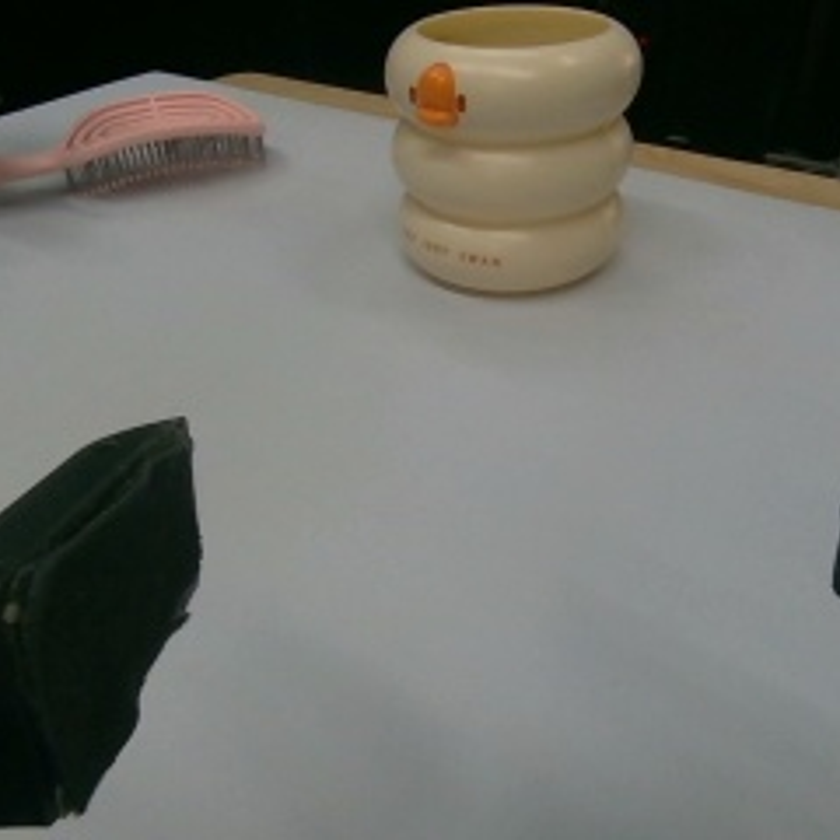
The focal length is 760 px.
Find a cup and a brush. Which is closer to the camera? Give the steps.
Cup: at (512, 148), depth: about 28.8 cm
Brush: at (75, 155), depth: about 42.4 cm
Depths: 28.8 < 42.4
Closer: cup
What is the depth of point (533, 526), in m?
0.223
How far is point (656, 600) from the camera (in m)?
0.201
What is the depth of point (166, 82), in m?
0.646
